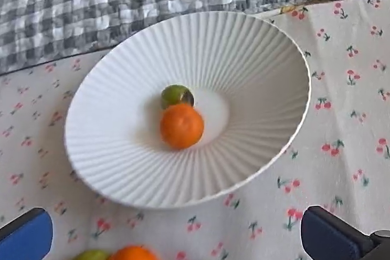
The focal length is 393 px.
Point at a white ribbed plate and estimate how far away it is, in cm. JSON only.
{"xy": [125, 80], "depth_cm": 38.6}
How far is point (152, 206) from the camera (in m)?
0.265
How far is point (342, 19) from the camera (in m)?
0.363
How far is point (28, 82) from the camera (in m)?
0.482
